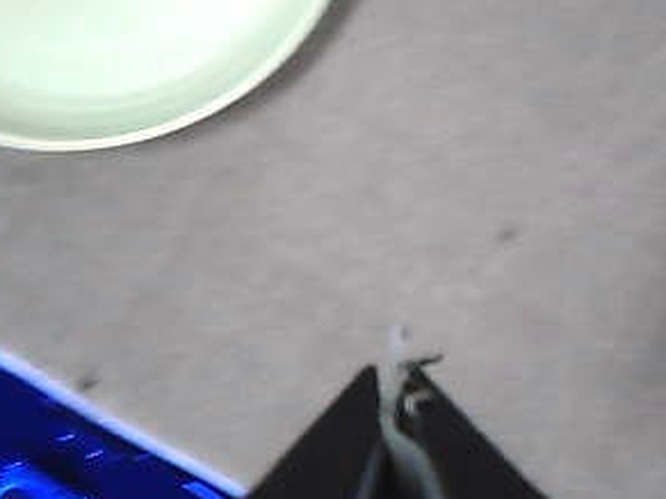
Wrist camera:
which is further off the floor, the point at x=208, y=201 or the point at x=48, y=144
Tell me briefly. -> The point at x=48, y=144 is higher.
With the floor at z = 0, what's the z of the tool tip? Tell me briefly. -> I'd estimate 9.6 inches.
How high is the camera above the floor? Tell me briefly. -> It's 15.0 inches up.
